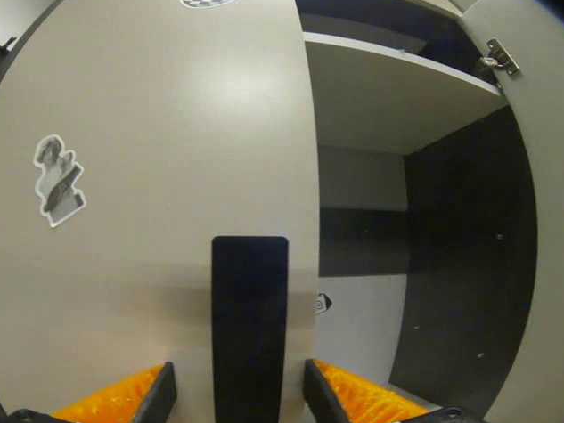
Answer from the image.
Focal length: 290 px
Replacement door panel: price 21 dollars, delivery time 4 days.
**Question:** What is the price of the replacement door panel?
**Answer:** The replacement door panel costs 21 dollars.

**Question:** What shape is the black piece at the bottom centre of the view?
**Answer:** A tall rectangle with rounded corners

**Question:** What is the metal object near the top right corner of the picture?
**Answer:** A cabinet door hinge

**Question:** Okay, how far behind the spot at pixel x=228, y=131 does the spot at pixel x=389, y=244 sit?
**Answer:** roughly 311 millimeters

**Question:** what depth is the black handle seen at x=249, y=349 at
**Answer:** roughly 97 millimeters

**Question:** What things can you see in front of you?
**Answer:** I can see a pale cabinet with one door open, a shelf inside, a black strip on the closed door, some stickers, and my orange gripper fingers.

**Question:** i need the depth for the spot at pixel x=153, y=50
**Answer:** roughly 143 millimeters

